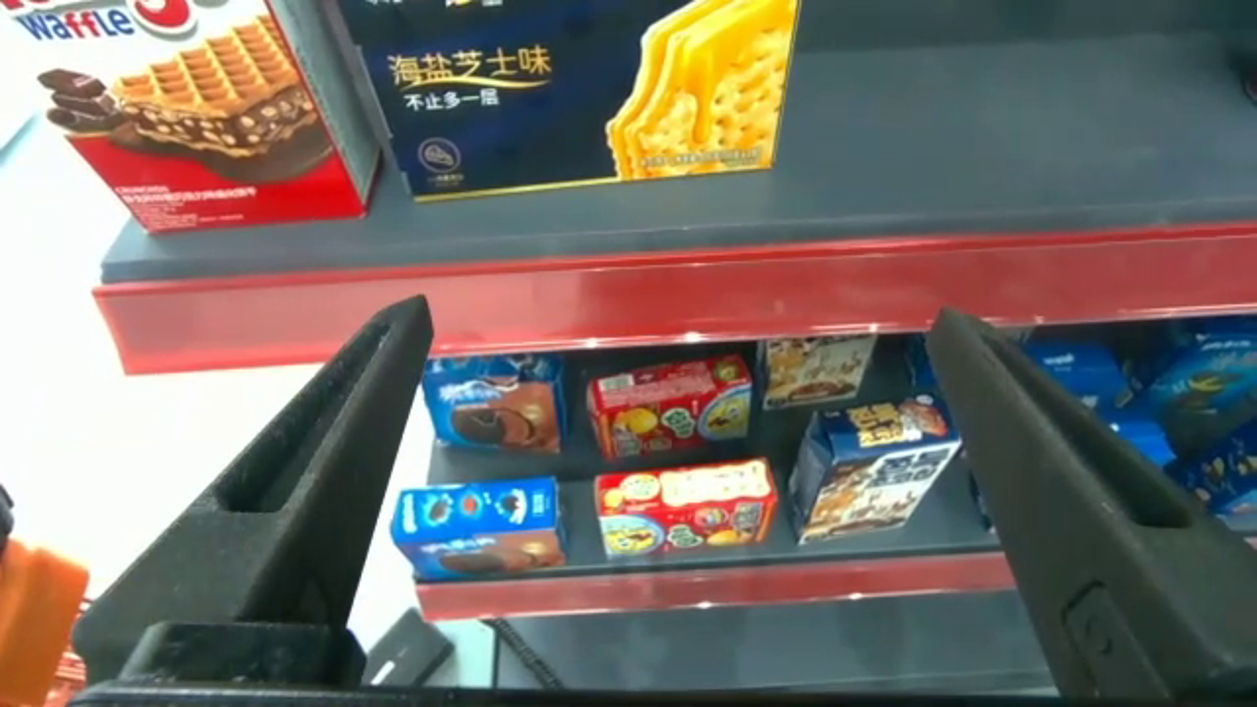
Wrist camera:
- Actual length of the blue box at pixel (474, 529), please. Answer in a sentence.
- I make the blue box at pixel (474, 529) about 142 mm.
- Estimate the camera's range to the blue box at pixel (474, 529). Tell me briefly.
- About 541 mm.
